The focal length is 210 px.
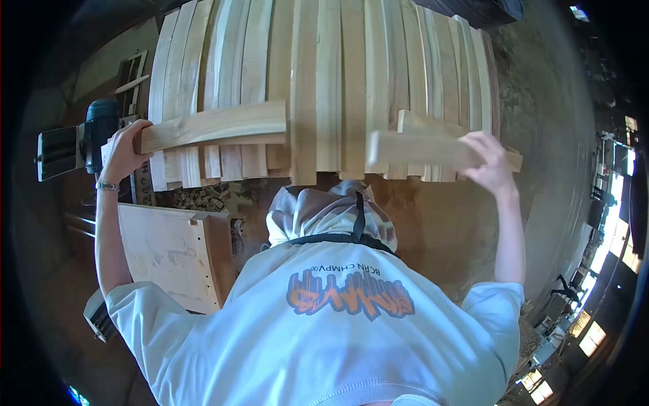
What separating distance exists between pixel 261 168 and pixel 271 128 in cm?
11.4

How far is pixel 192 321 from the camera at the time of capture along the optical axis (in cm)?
20.7

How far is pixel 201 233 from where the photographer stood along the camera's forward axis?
514 mm

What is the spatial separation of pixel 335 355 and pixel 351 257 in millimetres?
205

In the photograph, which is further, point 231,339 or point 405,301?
point 405,301

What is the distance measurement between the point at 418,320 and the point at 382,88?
400 mm

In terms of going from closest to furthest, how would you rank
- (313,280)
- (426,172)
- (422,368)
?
(422,368) → (313,280) → (426,172)

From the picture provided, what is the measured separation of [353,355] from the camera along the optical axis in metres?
0.161

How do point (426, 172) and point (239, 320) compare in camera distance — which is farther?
point (426, 172)

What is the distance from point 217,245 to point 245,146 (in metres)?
0.368

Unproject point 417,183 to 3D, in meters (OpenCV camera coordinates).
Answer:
(0.658, -0.164, 1.436)

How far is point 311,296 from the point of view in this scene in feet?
0.867

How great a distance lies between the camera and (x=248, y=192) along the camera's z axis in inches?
51.77

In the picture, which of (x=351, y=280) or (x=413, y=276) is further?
(x=413, y=276)

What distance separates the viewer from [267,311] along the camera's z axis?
0.236 m

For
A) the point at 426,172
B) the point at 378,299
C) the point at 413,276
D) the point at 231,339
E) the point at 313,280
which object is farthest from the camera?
the point at 426,172

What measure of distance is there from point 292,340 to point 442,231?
176.5cm

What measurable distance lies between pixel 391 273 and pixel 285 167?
27.1 centimetres

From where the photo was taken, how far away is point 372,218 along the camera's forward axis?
48.4 centimetres

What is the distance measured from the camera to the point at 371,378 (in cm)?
13.5

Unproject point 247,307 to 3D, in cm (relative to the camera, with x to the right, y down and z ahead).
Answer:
(-11.5, 14.4, 25.0)

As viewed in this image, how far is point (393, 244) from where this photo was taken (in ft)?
1.619

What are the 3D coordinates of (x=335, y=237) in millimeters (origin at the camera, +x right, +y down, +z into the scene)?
(13, 67, 428)
